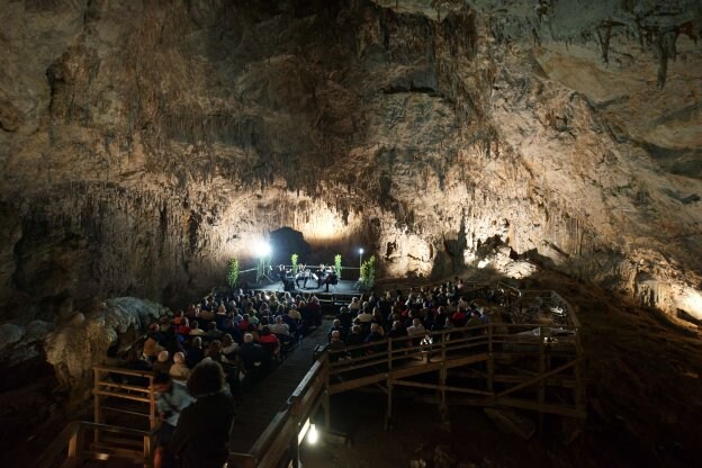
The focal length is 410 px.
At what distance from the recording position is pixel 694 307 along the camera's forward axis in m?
11.9

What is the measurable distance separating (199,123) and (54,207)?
5.76m

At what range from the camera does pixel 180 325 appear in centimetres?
853

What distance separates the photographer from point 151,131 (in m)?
13.5

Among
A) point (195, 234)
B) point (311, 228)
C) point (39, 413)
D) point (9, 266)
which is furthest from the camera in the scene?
point (311, 228)

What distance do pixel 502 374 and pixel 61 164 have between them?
13.9 metres

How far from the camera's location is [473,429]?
27.1 feet

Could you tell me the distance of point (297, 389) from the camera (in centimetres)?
566

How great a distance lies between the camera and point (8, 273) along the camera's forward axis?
42.9 ft

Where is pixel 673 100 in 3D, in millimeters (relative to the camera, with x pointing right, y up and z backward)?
(6235, 2579, -7898)

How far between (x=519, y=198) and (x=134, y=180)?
14.6 meters

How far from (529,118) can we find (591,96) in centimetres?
312

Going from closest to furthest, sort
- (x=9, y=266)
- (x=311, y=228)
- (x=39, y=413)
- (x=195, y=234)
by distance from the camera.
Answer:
1. (x=39, y=413)
2. (x=9, y=266)
3. (x=195, y=234)
4. (x=311, y=228)

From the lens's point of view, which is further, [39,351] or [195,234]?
[195,234]

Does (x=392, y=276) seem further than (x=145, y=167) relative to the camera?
Yes

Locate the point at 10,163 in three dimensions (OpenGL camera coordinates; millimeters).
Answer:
(-9728, 2010, -11672)

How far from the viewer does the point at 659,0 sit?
268 inches

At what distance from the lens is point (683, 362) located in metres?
9.78

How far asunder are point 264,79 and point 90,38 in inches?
201

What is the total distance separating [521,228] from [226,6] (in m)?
13.1

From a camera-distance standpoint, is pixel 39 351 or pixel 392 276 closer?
pixel 39 351

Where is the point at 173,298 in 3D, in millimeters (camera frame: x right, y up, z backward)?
(-7519, -2745, -17328)

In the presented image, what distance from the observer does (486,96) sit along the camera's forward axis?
41.8 feet
